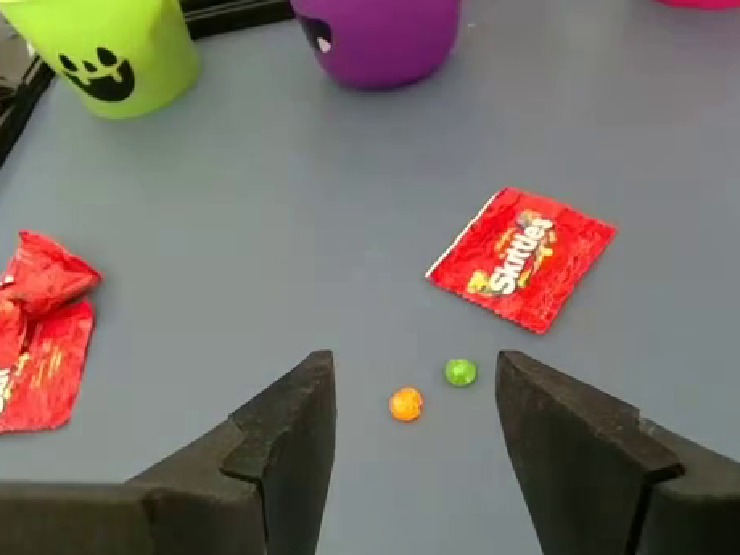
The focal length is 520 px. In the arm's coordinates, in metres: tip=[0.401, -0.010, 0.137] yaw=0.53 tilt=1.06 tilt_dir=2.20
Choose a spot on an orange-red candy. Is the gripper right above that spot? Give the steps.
Orange-red candy: pixel (406, 399)
Spot straight below the gripper: (455, 552)
Gap right in the picture ≈ -0.017 m
Gap up in the picture ≈ 0.067 m
Picture right, in the arm's axes = (cos(yaw), sin(yaw)) = (cos(0.53), sin(0.53)) = (0.863, 0.506)
Picture up, in the arm's axes = (-sin(yaw), cos(yaw)) = (-0.506, 0.863)
Move = gap right × picture right + gap up × picture up = -0.017 × (0.863, 0.506) + 0.067 × (-0.506, 0.863) = (-0.049, 0.049) m
Goal = tip + move = (0.401, -0.010) + (-0.049, 0.049) = (0.352, 0.039) m
Distance to move = √((-0.049)² + 0.049²) = 0.069 m
Lined up (within 0.02 m)? 0.069 ≥ 0.02, so no
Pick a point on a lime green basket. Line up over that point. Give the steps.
Lime green basket: pixel (113, 44)
Spot straight below the gripper: (455, 552)
Gap right in the picture ≈ -0.225 m
Gap up in the picture ≈ 0.356 m
Picture right, in the arm's axes = (cos(yaw), sin(yaw)) = (cos(0.53), sin(0.53)) = (0.863, 0.506)
Picture up, in the arm's axes = (-sin(yaw), cos(yaw)) = (-0.506, 0.863)
Move = gap right × picture right + gap up × picture up = -0.225 × (0.863, 0.506) + 0.356 × (-0.506, 0.863) = (-0.374, 0.193) m
Goal = tip + move = (0.401, -0.010) + (-0.374, 0.193) = (0.027, 0.183) m
Distance to move = √((-0.374)² + 0.193²) = 0.421 m
Lined up before moving (within 0.02 m)? 0.421 ≥ 0.02, so no
